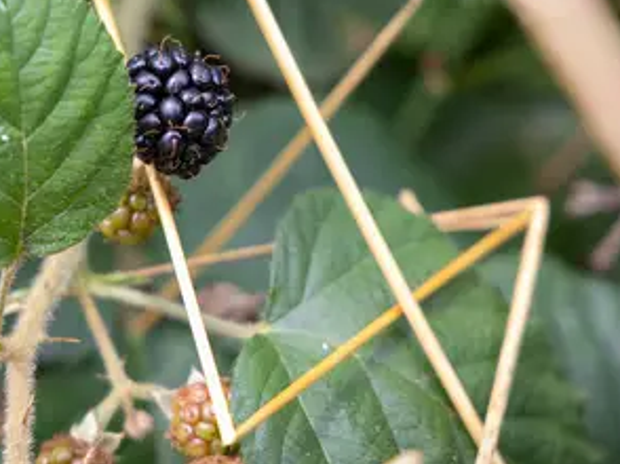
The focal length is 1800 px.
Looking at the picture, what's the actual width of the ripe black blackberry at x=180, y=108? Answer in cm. Somewhere near 1.4 centimetres.
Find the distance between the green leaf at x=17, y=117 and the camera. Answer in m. Roughly 0.251 metres from the viewpoint.
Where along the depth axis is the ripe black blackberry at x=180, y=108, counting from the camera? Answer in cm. That's 25.5 centimetres.
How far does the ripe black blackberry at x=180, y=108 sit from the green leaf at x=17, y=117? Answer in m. I get 0.023 metres.
